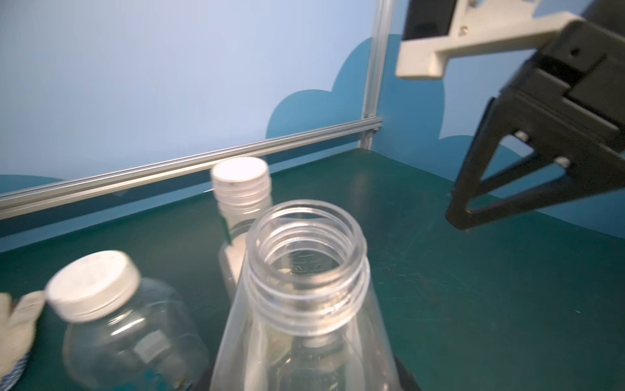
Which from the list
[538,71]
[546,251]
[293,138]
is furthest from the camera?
[293,138]

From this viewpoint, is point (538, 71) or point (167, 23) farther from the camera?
point (167, 23)

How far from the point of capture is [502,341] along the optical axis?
0.259 meters

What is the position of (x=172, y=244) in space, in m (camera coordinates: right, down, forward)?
(-0.236, 0.051, 0.379)

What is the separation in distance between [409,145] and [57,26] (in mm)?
778

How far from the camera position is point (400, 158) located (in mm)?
716

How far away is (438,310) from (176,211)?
0.494m

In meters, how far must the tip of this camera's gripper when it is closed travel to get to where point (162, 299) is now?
0.125

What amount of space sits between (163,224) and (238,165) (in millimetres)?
358

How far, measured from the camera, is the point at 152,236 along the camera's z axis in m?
0.395

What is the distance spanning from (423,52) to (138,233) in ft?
1.594

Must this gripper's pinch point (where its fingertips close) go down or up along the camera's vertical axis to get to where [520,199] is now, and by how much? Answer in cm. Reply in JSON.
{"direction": "up", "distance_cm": 5.8}

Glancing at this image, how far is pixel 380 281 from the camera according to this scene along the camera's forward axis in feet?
1.063

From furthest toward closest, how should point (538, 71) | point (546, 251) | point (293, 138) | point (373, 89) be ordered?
1. point (373, 89)
2. point (293, 138)
3. point (546, 251)
4. point (538, 71)

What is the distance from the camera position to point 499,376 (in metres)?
0.231

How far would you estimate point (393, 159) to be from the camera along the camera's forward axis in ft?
2.244

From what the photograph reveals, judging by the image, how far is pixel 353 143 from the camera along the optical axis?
2.525 feet

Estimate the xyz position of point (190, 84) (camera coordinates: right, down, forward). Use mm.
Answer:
(-244, -249, 453)

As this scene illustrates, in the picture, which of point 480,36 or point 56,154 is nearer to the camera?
point 480,36

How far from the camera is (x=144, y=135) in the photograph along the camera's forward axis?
0.449 metres

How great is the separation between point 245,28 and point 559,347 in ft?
2.285

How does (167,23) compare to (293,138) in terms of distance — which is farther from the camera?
(293,138)

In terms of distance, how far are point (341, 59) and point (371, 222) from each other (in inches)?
18.18

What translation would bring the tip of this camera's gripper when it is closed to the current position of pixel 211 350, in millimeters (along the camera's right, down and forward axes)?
(-109, 94, 152)

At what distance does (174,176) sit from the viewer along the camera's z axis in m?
0.461

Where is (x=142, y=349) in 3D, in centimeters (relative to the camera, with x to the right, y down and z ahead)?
(-10.6, 8.2, 14.0)

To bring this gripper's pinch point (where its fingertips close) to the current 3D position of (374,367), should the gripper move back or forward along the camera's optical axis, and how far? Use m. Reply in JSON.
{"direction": "back", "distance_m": 0.017}
